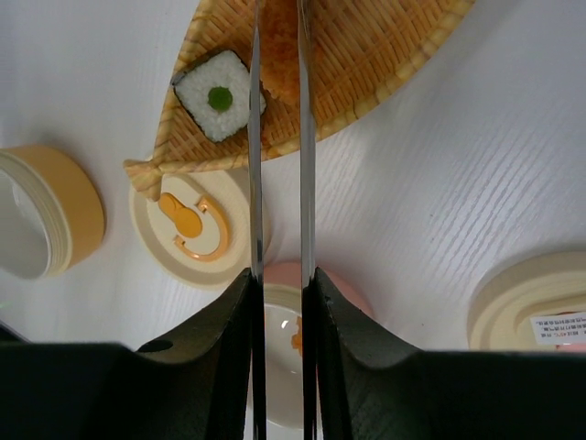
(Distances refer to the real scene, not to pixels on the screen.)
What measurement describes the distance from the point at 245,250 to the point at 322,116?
115mm

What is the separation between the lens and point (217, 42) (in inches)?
7.86

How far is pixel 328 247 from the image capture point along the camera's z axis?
0.254 metres

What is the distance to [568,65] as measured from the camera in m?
0.169

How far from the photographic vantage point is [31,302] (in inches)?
17.09

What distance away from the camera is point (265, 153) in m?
0.206

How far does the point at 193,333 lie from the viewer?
0.262 ft

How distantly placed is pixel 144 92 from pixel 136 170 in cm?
7.5

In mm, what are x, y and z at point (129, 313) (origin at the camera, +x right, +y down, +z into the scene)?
(-169, 93, 370)

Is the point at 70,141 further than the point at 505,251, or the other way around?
the point at 70,141

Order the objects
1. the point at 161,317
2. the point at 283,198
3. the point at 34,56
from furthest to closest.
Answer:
1. the point at 161,317
2. the point at 34,56
3. the point at 283,198

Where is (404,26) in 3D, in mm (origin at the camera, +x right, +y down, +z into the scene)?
(55, -97, 175)

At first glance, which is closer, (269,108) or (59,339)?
(269,108)

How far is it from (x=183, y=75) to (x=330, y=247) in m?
0.143

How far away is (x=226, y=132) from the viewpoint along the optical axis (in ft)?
0.677

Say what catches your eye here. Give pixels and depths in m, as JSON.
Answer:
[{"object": "cream lid", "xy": [192, 229], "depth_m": 0.270}, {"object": "leaf-shaped tray", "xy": [385, 46], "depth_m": 0.182}, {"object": "small rice roll", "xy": [218, 94], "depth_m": 0.196}]

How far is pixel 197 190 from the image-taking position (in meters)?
0.258

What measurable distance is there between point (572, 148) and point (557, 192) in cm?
2.3
